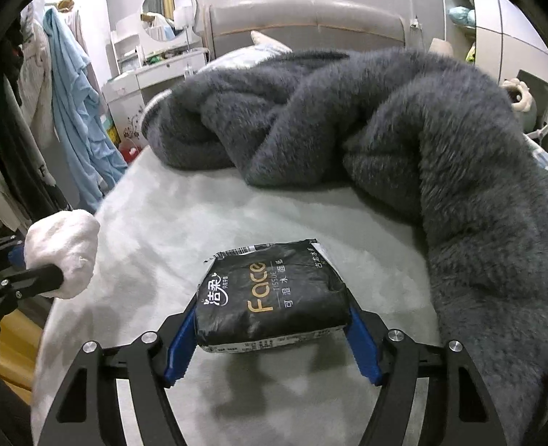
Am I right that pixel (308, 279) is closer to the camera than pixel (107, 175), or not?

yes

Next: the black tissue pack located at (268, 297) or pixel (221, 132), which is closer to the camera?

the black tissue pack located at (268, 297)

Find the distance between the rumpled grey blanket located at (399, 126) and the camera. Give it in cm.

11.6 cm

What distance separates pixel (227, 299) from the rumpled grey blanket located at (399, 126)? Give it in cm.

14.1 cm

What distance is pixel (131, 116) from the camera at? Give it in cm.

121.1 cm

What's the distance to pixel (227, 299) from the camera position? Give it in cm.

9.7 cm

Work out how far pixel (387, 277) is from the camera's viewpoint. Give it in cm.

15.4 cm

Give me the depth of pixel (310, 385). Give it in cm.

10.4 cm

